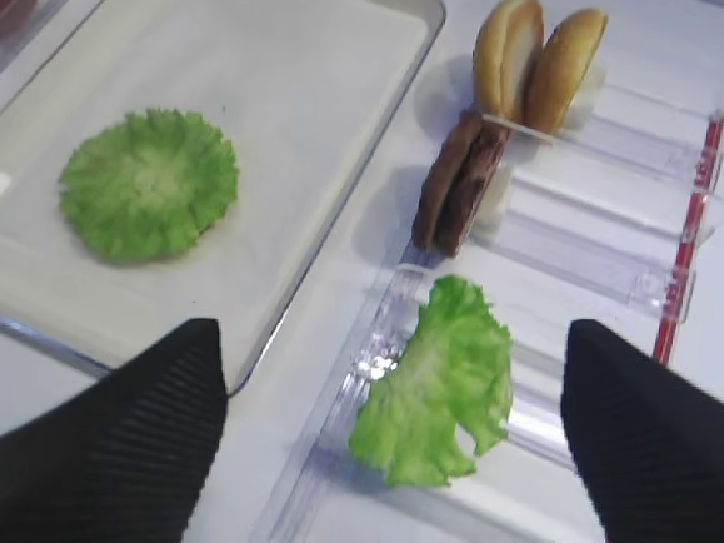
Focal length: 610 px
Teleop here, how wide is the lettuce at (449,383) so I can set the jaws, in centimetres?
6.5
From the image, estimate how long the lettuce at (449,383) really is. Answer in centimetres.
9.2
